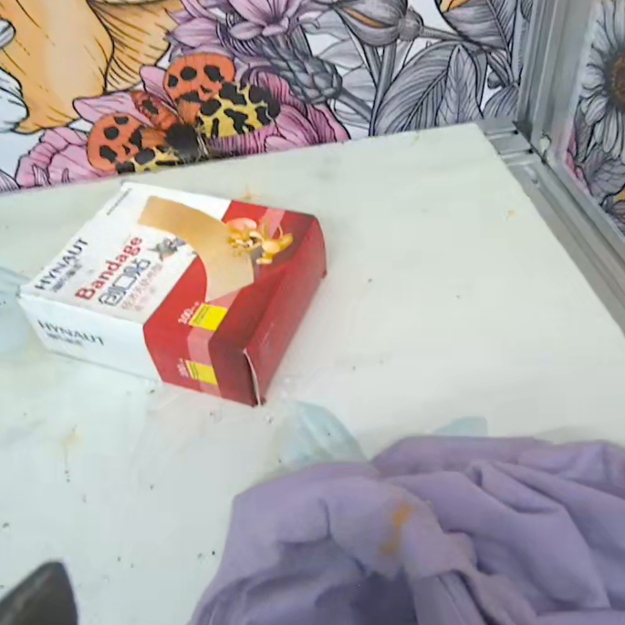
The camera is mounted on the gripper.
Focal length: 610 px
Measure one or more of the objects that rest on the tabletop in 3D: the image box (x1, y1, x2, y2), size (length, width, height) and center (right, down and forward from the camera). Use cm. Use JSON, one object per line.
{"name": "bandage box", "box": [19, 183, 326, 405], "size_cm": [13.5, 10.0, 4.5], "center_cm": [-6.9, -1.3, 36.2]}

